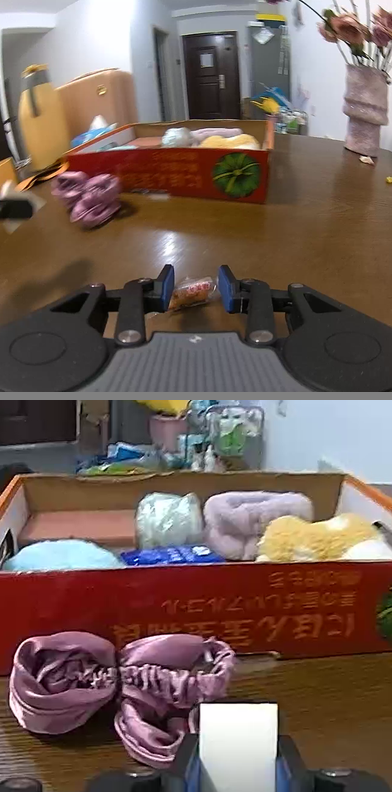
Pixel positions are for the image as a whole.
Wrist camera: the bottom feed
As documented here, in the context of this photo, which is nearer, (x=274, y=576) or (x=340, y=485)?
(x=274, y=576)

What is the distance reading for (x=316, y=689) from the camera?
32.5 cm

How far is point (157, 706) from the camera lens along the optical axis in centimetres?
27.4

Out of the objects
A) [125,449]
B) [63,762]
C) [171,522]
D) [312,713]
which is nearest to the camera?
[63,762]

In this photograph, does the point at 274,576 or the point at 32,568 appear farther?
the point at 32,568

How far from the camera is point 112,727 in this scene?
0.288 metres

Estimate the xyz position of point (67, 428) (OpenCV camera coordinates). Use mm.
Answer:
(-1149, -1474, 4589)

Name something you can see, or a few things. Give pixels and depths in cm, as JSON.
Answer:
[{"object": "red box", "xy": [219, 606], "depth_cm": 32.2}, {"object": "white foam block", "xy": [238, 769], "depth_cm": 12.7}]

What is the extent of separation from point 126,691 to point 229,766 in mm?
153

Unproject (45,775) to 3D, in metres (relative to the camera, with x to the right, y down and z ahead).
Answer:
(-0.075, 0.088, 0.254)

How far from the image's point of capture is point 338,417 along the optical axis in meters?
1.551

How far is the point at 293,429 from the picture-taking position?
1890 millimetres

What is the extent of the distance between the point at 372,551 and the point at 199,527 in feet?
0.473

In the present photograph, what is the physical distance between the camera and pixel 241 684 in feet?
1.068

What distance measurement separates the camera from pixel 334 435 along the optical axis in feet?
5.197

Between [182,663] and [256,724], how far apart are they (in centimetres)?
14.7

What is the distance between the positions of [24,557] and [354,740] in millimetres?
258

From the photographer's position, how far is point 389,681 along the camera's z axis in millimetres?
334
